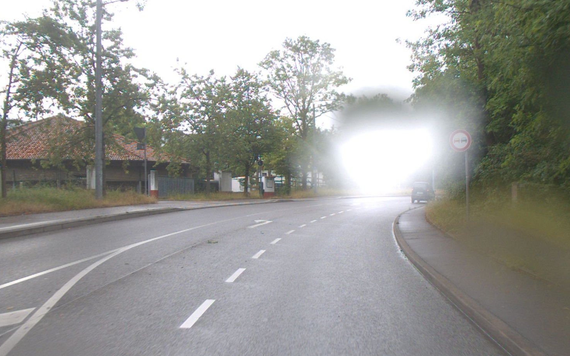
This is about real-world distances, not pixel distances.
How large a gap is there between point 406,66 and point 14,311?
37.5 m

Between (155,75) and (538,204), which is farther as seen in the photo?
(155,75)

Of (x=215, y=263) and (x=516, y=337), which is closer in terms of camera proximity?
(x=516, y=337)

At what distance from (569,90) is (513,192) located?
9143 mm

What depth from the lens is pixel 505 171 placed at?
1774 cm

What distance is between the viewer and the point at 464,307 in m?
7.85

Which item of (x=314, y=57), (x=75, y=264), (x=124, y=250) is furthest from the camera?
(x=314, y=57)

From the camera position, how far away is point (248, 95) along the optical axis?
161 ft

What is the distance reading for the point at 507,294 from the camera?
308 inches

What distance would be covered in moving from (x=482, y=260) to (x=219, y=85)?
1259 inches

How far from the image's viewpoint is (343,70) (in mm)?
69486

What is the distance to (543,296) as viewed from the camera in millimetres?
7608

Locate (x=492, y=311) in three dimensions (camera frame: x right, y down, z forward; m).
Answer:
(2.34, 1.43, 6.94)

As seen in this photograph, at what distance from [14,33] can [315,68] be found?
46.9m

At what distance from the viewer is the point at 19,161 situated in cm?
4047

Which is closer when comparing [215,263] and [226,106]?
[215,263]

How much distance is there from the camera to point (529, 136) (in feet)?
54.9

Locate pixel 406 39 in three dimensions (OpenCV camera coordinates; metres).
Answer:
(4.10, -4.46, 21.03)

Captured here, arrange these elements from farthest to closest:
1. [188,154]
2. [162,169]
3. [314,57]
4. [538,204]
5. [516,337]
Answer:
[314,57] > [162,169] > [188,154] > [538,204] > [516,337]

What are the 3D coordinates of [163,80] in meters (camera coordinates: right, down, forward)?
(-5.56, -4.30, 29.17)

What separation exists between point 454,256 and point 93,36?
2198 centimetres

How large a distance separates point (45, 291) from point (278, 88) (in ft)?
184

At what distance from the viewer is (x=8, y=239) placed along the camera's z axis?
14.5 meters
